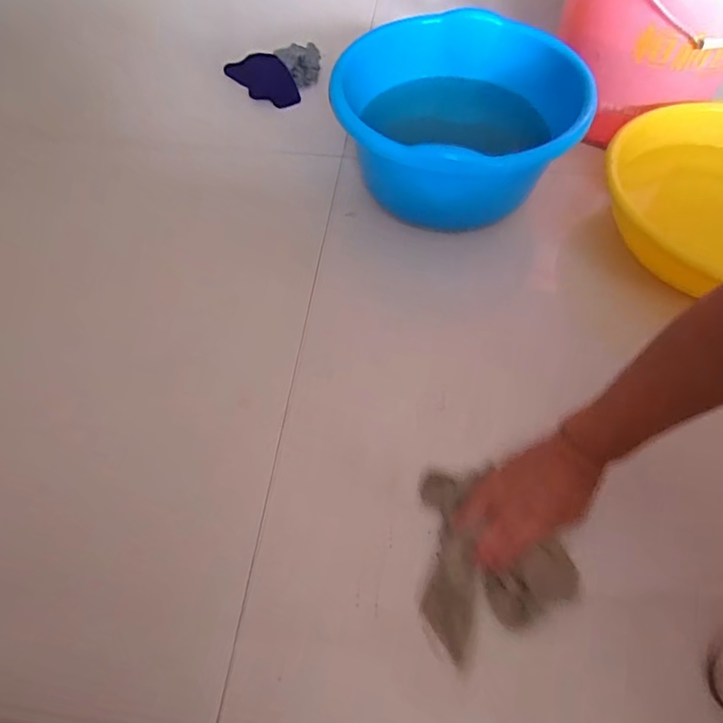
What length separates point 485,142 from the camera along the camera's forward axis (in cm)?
85.7

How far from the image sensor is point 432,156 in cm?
58.0

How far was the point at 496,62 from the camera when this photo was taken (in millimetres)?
777

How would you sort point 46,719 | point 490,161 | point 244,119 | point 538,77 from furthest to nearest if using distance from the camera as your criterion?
point 244,119 → point 538,77 → point 490,161 → point 46,719

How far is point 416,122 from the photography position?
0.854 metres

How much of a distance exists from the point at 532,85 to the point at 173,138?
0.607 m

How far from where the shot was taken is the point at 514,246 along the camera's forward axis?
0.809 meters

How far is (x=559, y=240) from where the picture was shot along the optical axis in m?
0.806

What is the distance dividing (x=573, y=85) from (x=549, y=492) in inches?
24.10

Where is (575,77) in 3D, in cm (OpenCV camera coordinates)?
(31.6, -41.9, 72.3)

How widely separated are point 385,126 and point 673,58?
42.8 cm

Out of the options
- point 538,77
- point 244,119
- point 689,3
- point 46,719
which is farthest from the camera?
point 244,119

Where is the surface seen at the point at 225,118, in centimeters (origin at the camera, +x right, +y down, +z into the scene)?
(-24.7, -44.1, 88.8)

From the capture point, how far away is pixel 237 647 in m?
0.465

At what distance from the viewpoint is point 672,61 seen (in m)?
0.697

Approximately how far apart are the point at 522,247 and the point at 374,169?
0.302m

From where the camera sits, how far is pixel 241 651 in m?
0.464

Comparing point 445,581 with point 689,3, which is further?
point 689,3

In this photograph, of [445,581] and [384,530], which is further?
[384,530]

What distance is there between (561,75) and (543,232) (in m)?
0.230

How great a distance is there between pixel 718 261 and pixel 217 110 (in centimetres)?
88.9

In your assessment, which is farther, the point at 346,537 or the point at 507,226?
the point at 507,226

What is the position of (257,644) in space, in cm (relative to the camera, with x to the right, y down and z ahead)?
(-10.0, 27.3, 47.1)
